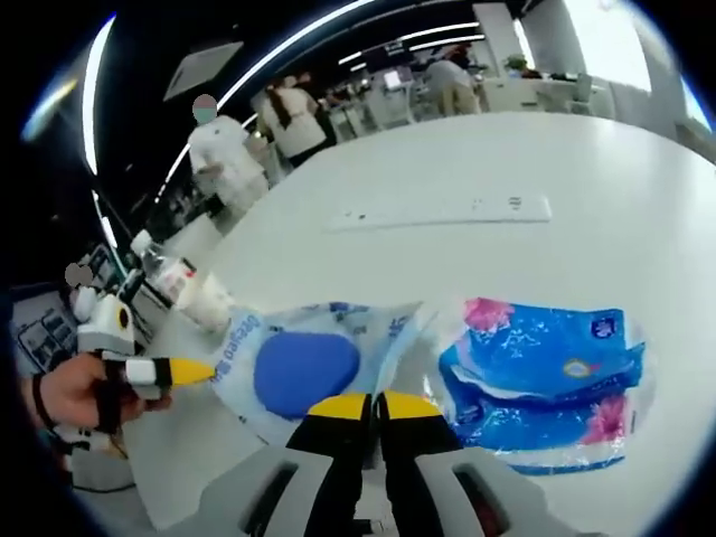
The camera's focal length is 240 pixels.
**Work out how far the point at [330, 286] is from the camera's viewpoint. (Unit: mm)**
246 mm

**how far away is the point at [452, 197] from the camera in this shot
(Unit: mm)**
273 mm

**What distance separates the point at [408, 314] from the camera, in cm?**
13.9 cm

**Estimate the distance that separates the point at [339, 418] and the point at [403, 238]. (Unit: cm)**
20.5 cm

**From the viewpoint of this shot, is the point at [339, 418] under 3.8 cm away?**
no

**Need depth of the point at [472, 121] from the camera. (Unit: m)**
0.505 m

